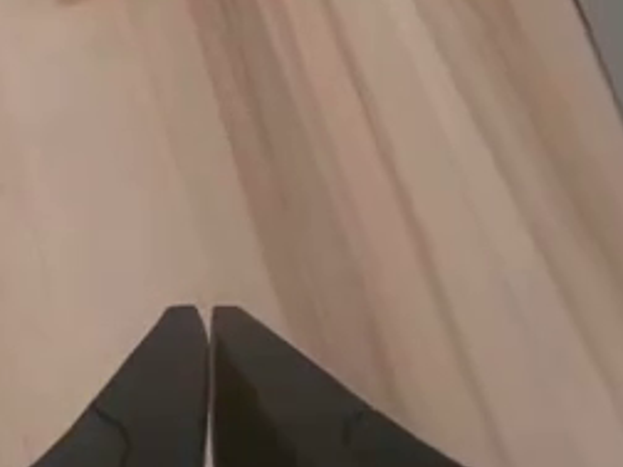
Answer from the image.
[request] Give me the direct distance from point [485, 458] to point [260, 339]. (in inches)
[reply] 7.0 in.
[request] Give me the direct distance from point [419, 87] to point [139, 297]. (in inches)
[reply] 4.9 in.
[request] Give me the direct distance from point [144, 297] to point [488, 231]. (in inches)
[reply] 4.5 in.
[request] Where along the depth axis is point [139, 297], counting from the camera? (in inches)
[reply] 9.6 in.
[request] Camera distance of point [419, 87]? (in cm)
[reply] 29.3 cm.
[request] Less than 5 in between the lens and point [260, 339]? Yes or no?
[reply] Yes.
